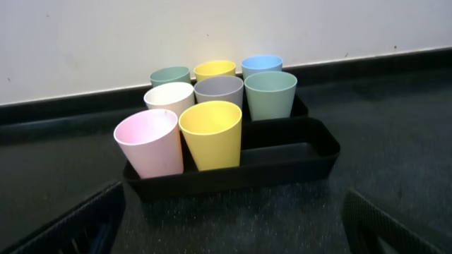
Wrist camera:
<question>Working left-to-right across the frame, which of the pink cup at (146, 135) and the mint-green cup at (270, 109) gets handled last, the pink cup at (146, 135) or the mint-green cup at (270, 109)?</question>
<answer>The mint-green cup.</answer>
<question>Sweeping your eyes across this photo in one direction, from which side, right or left, should you start so that the mint-green cup at (270, 109) is seen before the pink cup at (146, 135)?</question>
<answer>Right.</answer>
